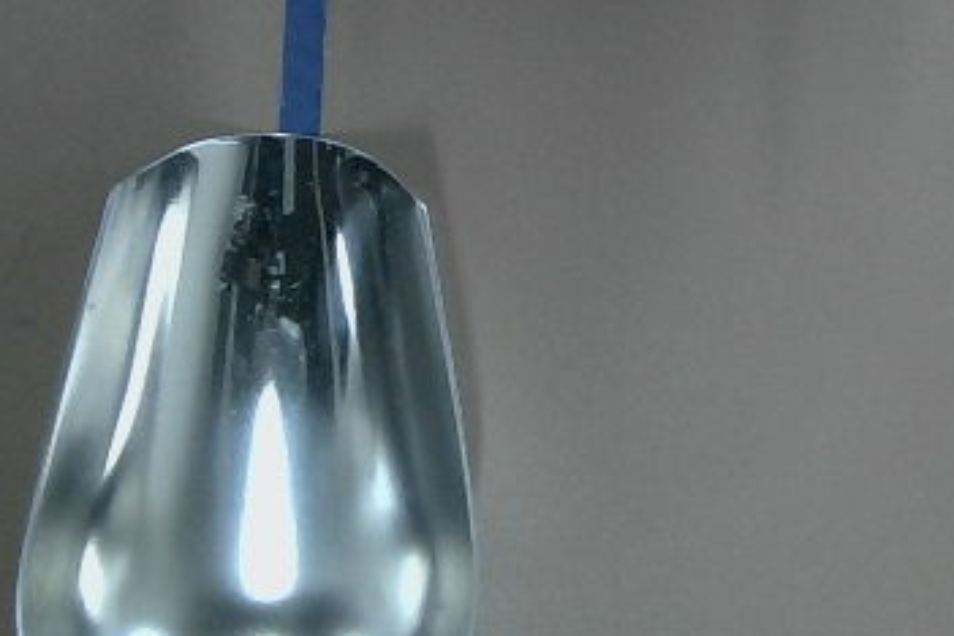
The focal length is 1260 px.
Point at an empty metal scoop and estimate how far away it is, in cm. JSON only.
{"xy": [243, 493], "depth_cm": 27.8}
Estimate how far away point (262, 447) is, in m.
0.279
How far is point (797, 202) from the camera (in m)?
0.311
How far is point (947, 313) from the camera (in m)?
0.316
